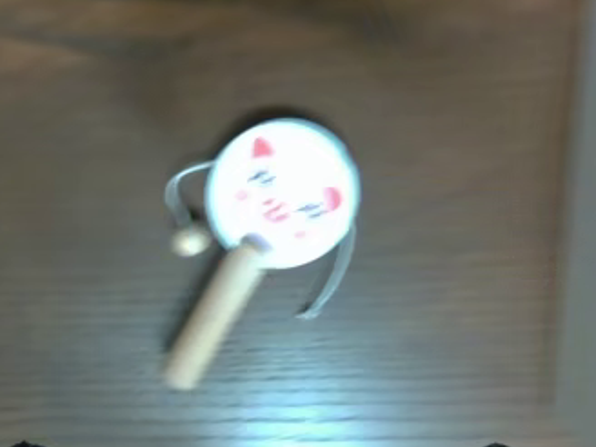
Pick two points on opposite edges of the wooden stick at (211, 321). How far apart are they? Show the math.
Real size ≈ 6.1 cm
Edges: (173, 386), (256, 245)
Apparent size = √((256 - 173)² + (386 - 245)²) = 164 px
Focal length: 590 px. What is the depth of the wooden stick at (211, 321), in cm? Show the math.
Depth = focal length × real size / apparent size = 590 × 6.1 / 164 = 21.9 cm
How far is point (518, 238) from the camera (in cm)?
21.8
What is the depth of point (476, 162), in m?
0.211
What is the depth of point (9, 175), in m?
0.210
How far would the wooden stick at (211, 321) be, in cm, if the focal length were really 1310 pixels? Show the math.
Depth = focal length × real size / apparent size = 1310 × 6.1 / 164 = 48.7 cm
